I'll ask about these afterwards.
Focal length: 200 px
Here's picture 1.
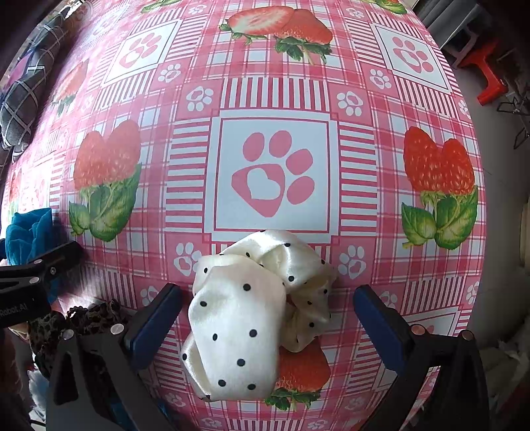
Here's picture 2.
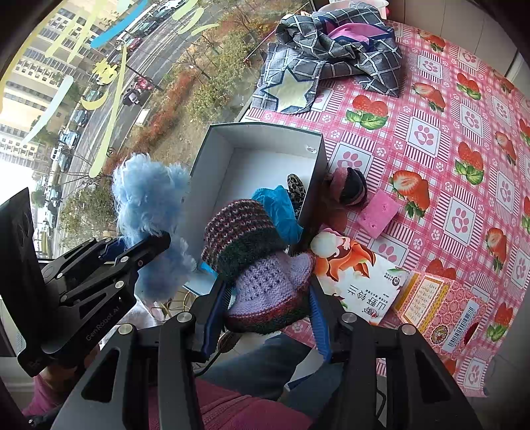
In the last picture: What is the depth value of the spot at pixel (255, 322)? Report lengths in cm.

8.9

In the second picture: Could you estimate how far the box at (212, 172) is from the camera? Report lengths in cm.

35.4

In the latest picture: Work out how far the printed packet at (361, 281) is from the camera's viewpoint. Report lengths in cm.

23.6

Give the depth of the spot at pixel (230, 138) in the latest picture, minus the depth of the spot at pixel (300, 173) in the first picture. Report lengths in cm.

22.8

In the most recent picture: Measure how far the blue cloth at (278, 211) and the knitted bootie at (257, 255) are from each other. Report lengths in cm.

12.4

